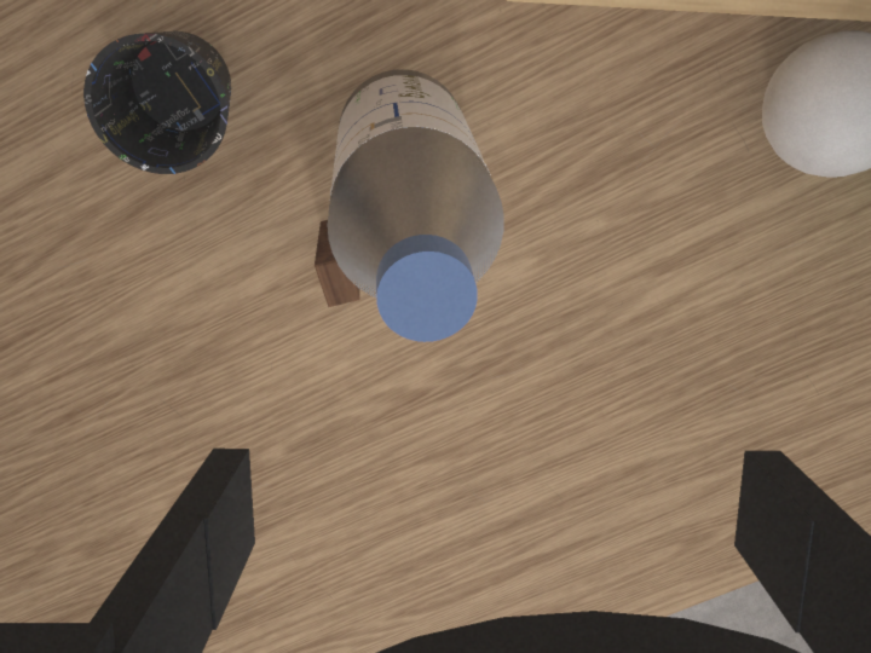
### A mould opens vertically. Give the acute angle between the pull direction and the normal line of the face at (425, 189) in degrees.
63 degrees.

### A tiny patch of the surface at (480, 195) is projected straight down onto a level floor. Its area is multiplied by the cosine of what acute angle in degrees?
63 degrees.

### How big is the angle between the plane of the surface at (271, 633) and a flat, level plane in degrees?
0 degrees.

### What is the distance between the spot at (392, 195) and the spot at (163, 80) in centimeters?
17.4 cm.

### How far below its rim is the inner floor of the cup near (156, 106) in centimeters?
4.4 cm.

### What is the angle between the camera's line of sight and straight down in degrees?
29 degrees.

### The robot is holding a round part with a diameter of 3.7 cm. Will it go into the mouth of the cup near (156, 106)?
Yes.

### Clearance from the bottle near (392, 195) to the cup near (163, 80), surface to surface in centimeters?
4.7 cm.

